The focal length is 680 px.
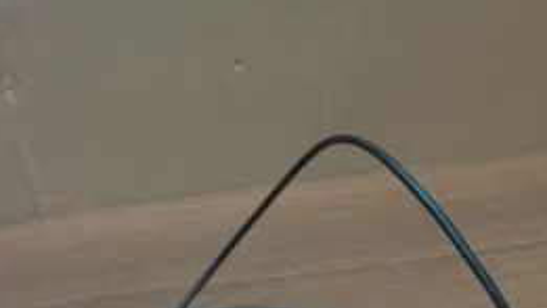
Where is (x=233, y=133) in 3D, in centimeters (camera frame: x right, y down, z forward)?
(-3.3, -1.8, 63.4)

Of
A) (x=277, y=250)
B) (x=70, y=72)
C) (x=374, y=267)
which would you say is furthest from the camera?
(x=70, y=72)

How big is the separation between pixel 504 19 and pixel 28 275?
456 millimetres

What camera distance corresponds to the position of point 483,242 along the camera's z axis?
50.1cm

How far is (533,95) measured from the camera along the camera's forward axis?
633mm

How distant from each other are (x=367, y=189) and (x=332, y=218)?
0.201 ft

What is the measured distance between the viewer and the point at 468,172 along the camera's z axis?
619 mm

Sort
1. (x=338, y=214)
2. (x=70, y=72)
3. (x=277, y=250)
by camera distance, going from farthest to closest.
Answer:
1. (x=70, y=72)
2. (x=338, y=214)
3. (x=277, y=250)

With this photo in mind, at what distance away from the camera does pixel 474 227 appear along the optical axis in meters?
0.524

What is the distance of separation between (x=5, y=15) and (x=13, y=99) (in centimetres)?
6.9

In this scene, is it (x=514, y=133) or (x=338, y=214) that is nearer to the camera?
(x=338, y=214)

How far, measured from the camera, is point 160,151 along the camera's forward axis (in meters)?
0.636

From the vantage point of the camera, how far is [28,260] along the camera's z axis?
571mm

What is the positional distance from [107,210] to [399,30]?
30.9cm

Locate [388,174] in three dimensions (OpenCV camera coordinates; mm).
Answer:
(110, 20, 636)

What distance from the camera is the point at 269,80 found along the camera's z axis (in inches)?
24.35

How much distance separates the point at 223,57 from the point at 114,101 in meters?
0.102

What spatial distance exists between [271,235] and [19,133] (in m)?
0.241

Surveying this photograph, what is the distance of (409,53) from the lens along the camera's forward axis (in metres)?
0.615

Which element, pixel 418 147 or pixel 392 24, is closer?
pixel 392 24

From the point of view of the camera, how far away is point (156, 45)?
23.82 inches

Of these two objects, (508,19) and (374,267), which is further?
(508,19)

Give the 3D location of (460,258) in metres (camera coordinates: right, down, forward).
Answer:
(0.137, 0.077, 0.482)
